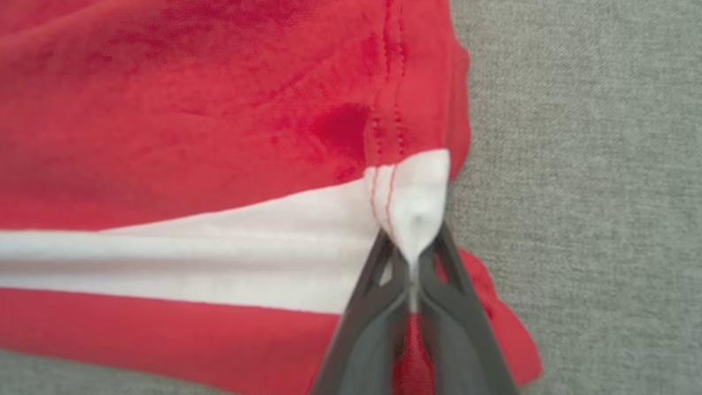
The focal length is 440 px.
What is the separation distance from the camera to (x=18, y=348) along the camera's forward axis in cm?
11.6

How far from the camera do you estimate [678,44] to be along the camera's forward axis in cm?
11.6

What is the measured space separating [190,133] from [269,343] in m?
0.055

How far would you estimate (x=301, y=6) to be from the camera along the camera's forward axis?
12.0cm

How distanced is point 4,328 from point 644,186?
16.2cm

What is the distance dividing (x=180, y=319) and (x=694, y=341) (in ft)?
0.386

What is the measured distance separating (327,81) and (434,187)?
0.045 metres

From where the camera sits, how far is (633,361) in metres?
0.091

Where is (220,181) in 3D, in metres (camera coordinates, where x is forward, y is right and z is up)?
(0.110, -0.032, 0.004)

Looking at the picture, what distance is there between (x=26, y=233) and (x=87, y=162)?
0.023m

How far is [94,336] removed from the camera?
0.109m

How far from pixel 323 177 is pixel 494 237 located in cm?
4.4

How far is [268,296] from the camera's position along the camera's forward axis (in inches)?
4.09

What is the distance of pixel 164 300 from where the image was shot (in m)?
0.108

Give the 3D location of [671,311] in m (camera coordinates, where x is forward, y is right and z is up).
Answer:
(0.092, 0.073, -0.026)

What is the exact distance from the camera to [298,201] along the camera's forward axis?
0.107 meters

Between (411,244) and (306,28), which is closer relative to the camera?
(411,244)

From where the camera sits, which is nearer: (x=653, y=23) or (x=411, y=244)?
(x=411, y=244)

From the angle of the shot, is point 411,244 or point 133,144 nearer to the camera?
point 411,244

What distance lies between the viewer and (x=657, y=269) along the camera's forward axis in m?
0.095

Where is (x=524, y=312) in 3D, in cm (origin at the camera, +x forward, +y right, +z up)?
(9.8, 4.0, -2.7)
